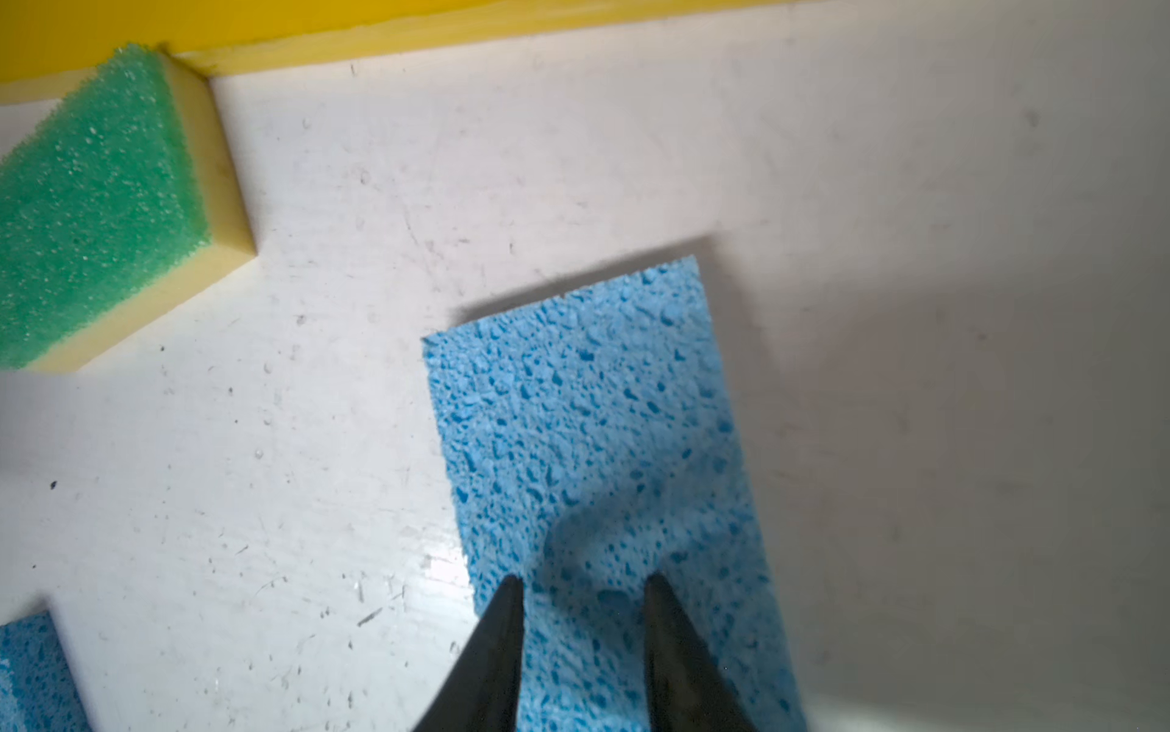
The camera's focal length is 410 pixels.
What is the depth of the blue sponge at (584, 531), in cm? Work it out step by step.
Real size ≈ 7.2 cm
Opposite edges: (468, 558), (749, 493)
Apparent size = √((749 − 468)² + (558 − 493)²) = 288 px
Distance = focal length × real size / apparent size = 410 × 7.2 / 288 = 10.2 cm
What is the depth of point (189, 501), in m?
0.15
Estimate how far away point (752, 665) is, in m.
0.09
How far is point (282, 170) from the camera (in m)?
0.14
